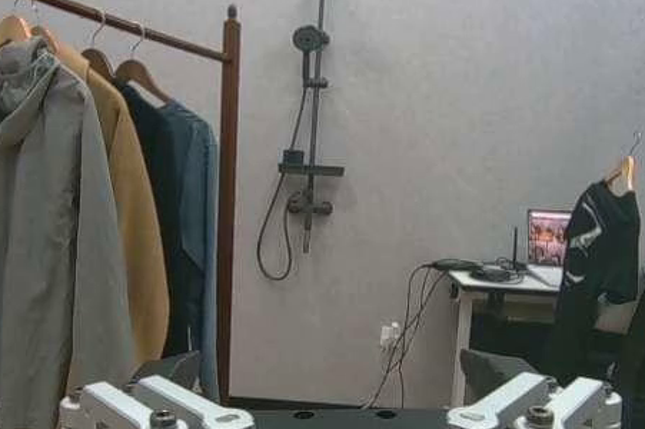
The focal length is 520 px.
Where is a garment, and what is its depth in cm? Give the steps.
Pixel: (604, 228)
Edges: (582, 368), (613, 195)
Apparent size = √((613 − 582)² + (368 − 195)²) = 176 px
Physical size ≈ 47.9 cm
Distance = focal length × physical size / apparent size = 520 × 47.9 / 176 = 141.5 cm
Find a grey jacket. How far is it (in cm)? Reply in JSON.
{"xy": [60, 328], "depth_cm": 84.4}
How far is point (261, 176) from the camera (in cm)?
217.2
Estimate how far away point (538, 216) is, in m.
1.976
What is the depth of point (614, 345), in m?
1.402
